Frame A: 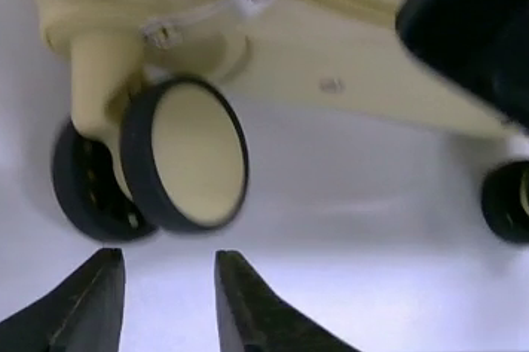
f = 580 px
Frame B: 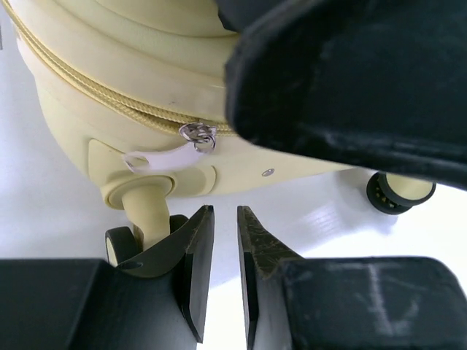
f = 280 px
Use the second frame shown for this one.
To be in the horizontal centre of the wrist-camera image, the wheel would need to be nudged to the left.
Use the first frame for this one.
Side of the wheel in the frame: left.
